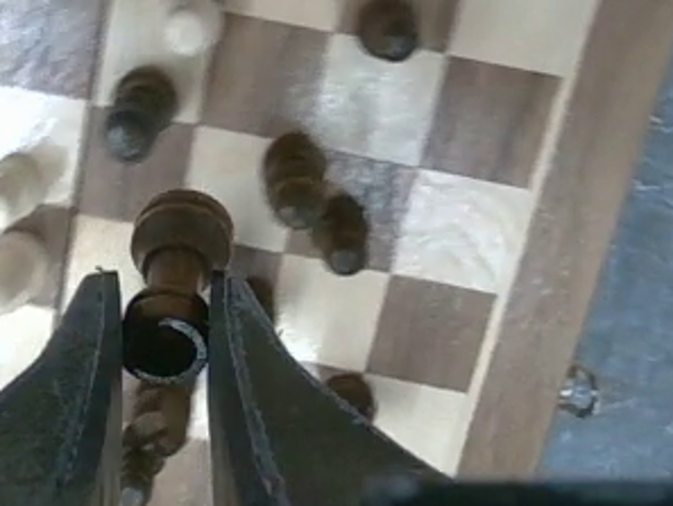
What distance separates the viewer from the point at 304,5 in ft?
0.813

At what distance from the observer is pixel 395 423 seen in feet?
0.953

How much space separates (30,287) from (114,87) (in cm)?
5.9

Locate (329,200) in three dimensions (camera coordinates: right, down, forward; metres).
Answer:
(-0.003, -0.014, 0.264)

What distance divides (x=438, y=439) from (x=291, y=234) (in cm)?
7.5

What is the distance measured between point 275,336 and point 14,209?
0.474ft

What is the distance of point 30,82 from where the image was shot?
24.9 cm

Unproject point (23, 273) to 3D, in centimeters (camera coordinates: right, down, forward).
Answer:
(-8.5, 0.6, 25.5)

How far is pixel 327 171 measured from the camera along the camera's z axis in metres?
0.262

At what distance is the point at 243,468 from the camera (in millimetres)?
80

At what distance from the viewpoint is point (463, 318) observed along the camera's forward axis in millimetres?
281

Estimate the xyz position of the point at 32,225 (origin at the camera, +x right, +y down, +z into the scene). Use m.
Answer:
(-0.085, -0.007, 0.262)

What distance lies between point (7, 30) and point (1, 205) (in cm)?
4.8

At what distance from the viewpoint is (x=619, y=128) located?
26.5 centimetres

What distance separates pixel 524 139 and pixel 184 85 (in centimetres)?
9.0

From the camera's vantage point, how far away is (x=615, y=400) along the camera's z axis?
0.321m

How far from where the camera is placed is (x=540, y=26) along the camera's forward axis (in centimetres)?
25.5

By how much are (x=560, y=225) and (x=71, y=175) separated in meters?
0.132
